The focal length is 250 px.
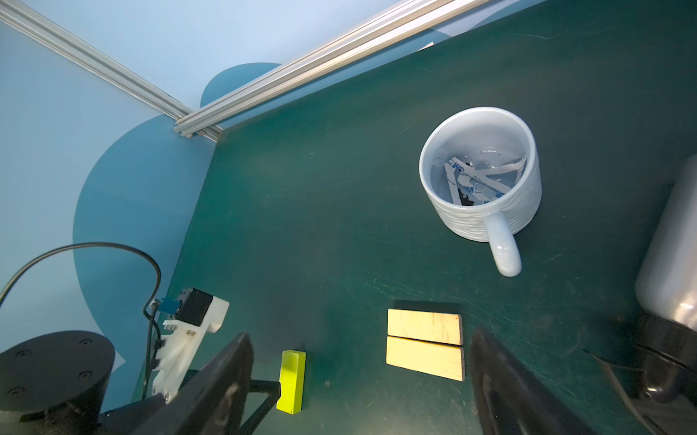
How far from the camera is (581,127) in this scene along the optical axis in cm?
23.9

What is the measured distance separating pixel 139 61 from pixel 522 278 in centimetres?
77.5

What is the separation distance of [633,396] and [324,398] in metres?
0.277

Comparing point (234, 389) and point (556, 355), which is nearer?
point (234, 389)

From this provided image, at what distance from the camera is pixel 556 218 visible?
9.17 inches

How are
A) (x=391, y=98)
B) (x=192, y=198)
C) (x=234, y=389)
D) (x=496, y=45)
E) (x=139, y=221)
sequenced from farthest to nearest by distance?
(x=192, y=198) → (x=139, y=221) → (x=391, y=98) → (x=496, y=45) → (x=234, y=389)

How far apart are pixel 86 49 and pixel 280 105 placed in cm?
39.1

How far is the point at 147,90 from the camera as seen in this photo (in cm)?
59.0

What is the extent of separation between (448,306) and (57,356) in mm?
305

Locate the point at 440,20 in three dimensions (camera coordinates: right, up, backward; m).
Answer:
(0.117, 0.236, -0.302)

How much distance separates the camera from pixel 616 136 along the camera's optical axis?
0.730ft

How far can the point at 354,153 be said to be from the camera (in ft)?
1.321

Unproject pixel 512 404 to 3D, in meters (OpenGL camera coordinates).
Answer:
(0.047, -0.050, -0.074)

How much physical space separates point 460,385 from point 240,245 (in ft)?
1.385

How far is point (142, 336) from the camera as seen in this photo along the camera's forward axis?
583 millimetres

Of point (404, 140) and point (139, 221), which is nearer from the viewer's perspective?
point (404, 140)

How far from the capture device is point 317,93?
0.506 m

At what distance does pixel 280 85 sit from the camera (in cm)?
45.4

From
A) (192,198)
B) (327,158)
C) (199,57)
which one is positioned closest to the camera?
(327,158)

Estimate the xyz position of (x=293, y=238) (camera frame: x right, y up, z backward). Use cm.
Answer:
(-9.2, -3.1, -42.4)

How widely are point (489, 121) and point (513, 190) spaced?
2.82 inches

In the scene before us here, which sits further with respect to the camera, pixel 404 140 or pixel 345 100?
pixel 345 100

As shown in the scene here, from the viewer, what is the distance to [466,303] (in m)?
0.258
